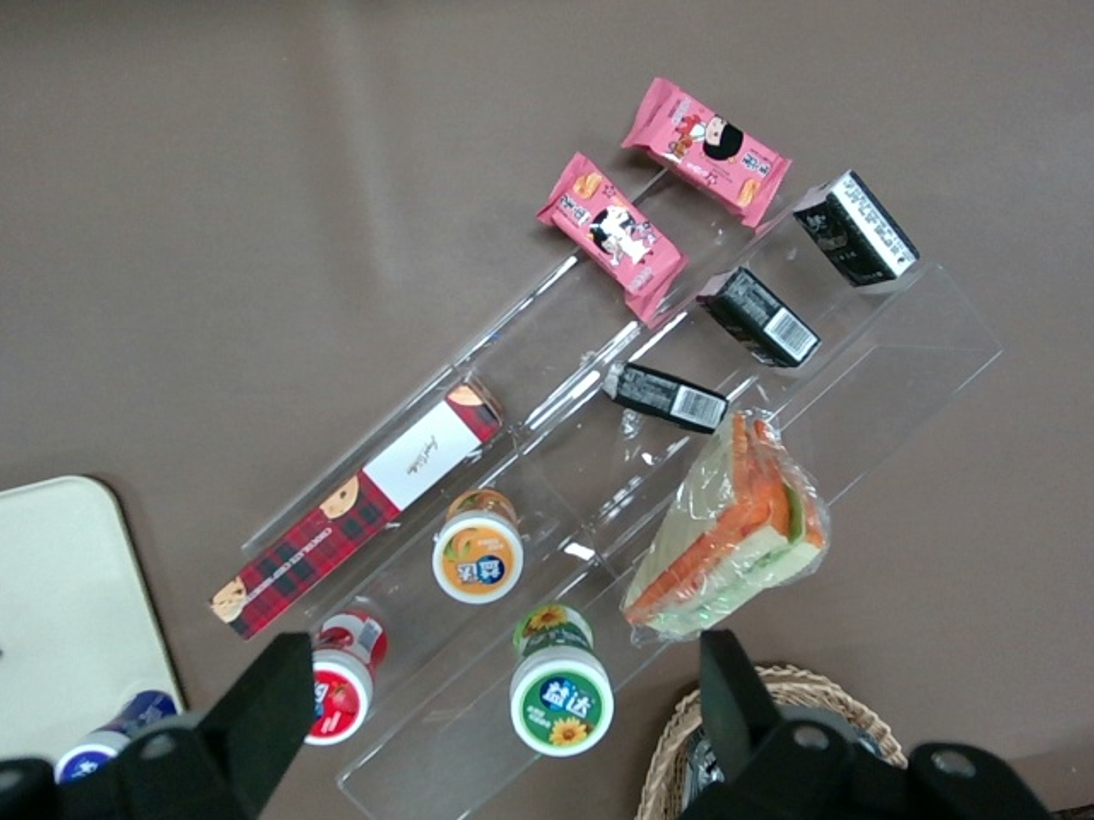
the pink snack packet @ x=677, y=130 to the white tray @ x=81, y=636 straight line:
0.642 meters.
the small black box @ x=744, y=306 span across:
0.035 meters.
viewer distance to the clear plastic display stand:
0.573 meters.
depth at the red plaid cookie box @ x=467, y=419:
0.452 meters.
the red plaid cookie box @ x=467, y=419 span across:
0.041 meters.
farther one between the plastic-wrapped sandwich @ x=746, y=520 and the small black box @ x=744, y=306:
The small black box.
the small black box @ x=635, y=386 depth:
0.422 meters.
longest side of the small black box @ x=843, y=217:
0.075 meters.
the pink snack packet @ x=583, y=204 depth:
0.485 meters.
